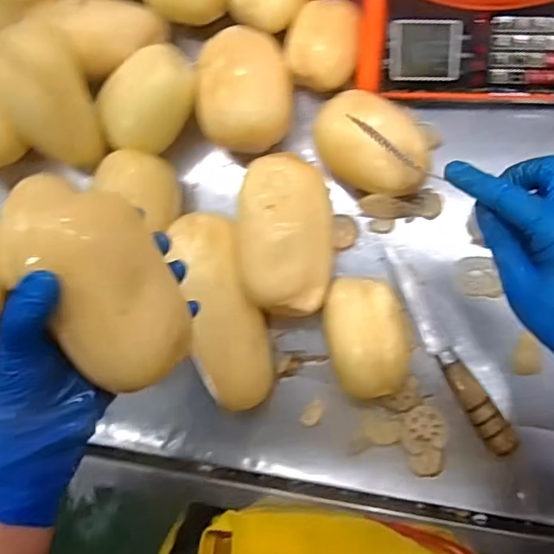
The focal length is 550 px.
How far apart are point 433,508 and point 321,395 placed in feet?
0.449

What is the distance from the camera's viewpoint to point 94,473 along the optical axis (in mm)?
518

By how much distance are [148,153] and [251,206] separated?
0.119m

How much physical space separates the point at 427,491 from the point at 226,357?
0.697 feet

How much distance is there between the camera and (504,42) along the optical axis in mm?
469

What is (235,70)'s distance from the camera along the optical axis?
505 millimetres

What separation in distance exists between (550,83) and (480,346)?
260 millimetres

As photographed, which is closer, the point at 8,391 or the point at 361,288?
the point at 8,391

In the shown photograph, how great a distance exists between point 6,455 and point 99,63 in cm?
37.5

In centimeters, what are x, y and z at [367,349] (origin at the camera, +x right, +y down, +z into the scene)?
(7.8, 6.0, 46.7)

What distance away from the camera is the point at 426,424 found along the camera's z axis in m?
0.496

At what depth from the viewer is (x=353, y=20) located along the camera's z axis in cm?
48.1

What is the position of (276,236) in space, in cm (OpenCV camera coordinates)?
(0.1, -3.5, 46.8)

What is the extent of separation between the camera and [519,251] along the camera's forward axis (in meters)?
0.306

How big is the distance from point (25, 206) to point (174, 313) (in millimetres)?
282

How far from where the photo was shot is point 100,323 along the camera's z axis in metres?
0.338

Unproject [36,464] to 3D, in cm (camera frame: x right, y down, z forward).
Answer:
(-13.3, 10.4, 35.6)

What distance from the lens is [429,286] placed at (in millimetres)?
520

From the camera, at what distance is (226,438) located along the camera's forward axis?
0.545m

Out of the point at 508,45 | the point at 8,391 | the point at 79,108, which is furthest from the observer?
the point at 79,108

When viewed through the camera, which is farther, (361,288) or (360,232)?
(360,232)

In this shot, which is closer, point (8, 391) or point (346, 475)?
point (8, 391)

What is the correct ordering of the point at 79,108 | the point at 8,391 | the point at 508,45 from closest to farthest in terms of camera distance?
the point at 8,391
the point at 508,45
the point at 79,108
